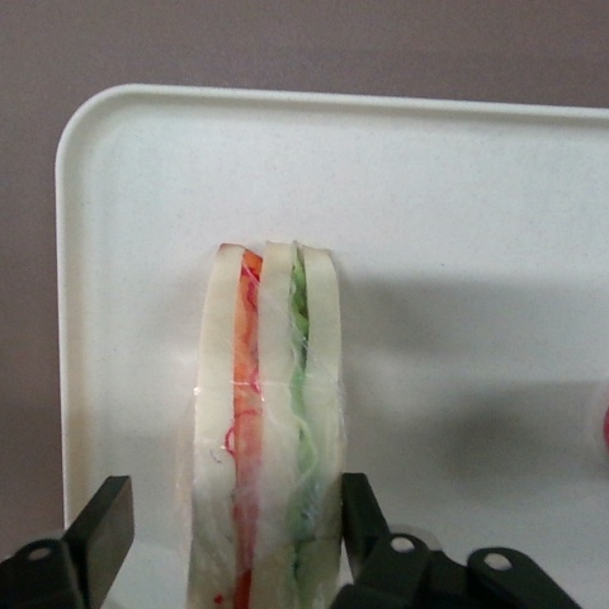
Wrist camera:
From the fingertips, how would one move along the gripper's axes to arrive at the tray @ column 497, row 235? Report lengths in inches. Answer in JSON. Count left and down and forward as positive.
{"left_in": -4.0, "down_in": -3.0, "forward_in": 1.7}
